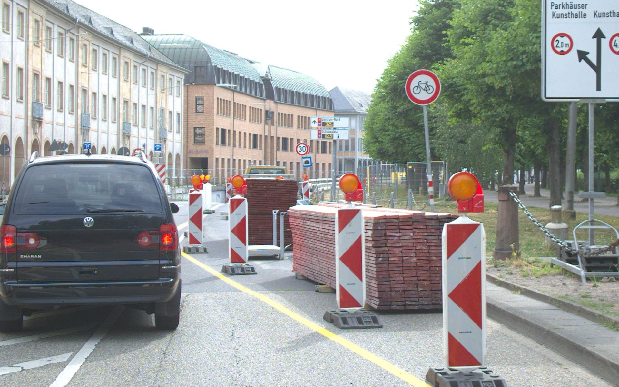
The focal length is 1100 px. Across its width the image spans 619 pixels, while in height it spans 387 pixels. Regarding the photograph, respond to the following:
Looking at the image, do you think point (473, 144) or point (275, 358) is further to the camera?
point (473, 144)

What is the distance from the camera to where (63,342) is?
1009cm

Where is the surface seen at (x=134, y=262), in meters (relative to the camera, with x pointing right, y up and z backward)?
(-1.52, -0.64, -9.70)

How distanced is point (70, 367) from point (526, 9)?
27.4m

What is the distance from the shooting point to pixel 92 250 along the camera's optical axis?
9.76m

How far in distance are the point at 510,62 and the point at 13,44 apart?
45.3 metres

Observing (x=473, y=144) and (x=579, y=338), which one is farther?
(x=473, y=144)

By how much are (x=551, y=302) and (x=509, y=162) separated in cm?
3826

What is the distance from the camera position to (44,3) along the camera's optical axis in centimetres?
7362

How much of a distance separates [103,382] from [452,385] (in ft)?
8.48

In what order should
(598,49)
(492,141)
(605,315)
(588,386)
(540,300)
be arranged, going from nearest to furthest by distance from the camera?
1. (588,386)
2. (605,315)
3. (540,300)
4. (598,49)
5. (492,141)

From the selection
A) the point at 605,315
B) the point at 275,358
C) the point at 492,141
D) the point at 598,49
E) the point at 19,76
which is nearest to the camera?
the point at 275,358

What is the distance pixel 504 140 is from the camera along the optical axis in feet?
139

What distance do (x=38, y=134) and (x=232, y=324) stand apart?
210ft

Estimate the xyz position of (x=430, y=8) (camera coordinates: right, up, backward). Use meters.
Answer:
(6.32, 9.19, -56.61)

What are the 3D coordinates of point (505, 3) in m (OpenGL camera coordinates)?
(6.23, 5.80, -34.68)

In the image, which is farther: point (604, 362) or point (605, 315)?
point (605, 315)

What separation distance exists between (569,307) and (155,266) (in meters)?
4.28

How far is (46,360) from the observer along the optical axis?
920 centimetres

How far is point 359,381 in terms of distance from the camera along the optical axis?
8.23 metres

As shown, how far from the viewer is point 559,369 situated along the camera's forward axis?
8703 millimetres

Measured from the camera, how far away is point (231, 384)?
8134 millimetres

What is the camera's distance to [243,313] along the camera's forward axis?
12179 millimetres
